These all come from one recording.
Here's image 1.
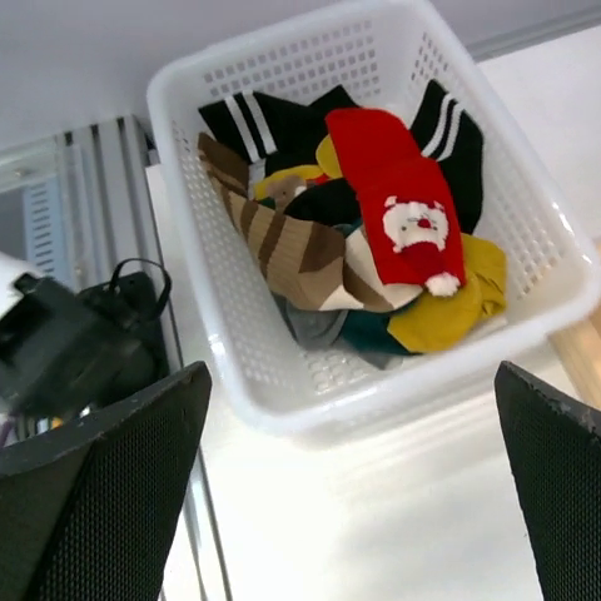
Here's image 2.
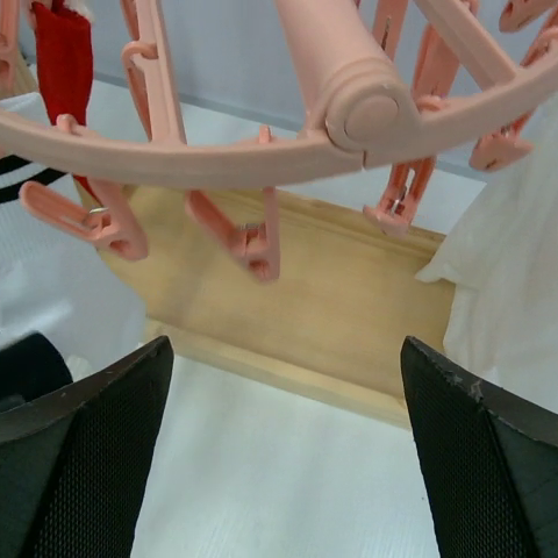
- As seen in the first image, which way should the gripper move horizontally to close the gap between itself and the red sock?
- right
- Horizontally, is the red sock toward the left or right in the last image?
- left
